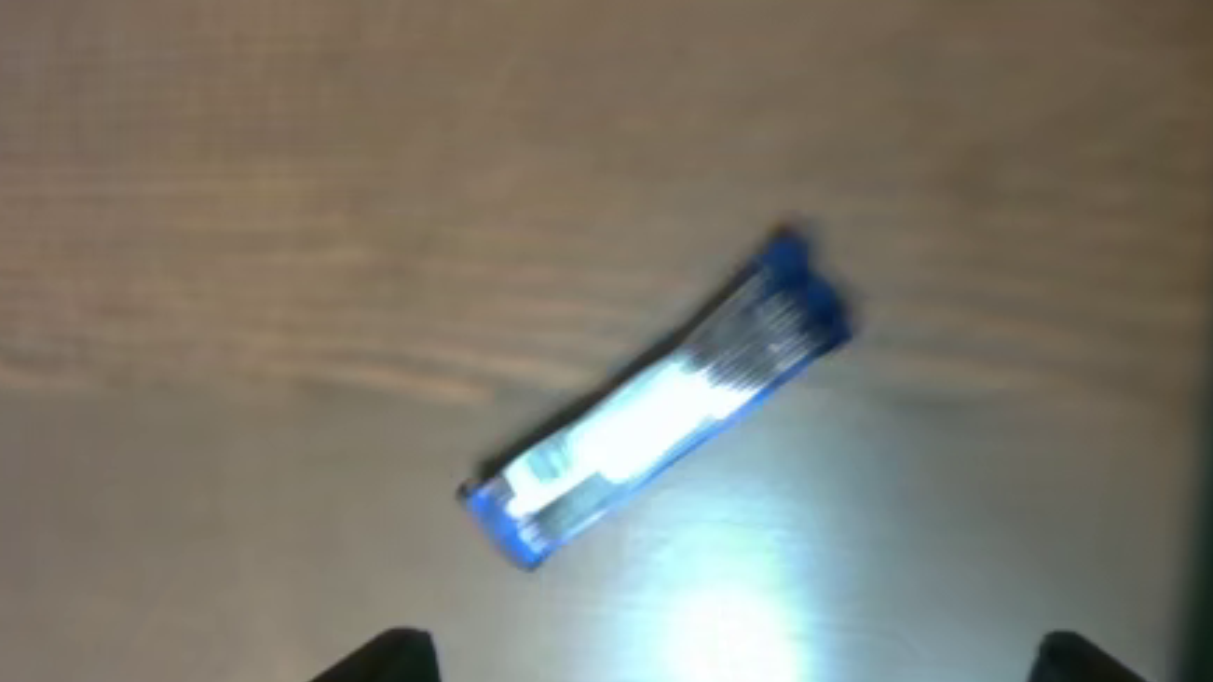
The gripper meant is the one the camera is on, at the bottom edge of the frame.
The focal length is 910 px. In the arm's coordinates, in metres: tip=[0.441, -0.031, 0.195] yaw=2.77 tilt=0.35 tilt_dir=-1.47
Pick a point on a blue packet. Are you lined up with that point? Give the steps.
Blue packet: pixel (770, 325)
Where the gripper would land: (822, 374)
Error right in the image ≈ -0.014 m
Error up in the image ≈ 0.017 m
Image right, in the arm's axes = (cos(yaw), sin(yaw)) = (cos(2.77), sin(2.77)) = (-0.932, 0.363)
Image up, in the arm's axes = (-sin(yaw), cos(yaw)) = (-0.363, -0.932)
Move = error right × image right + error up × image up = -0.014 × (-0.932, 0.363) + 0.017 × (-0.363, -0.932) = (0.007, -0.021) m
Target = tip + move = (0.441, -0.031) + (0.007, -0.021) = (0.448, -0.052) m
Distance to move = √(0.007² + (-0.021)²) = 0.022 m
Lined up (within 0.02 m)? 0.022 ≥ 0.02, so no
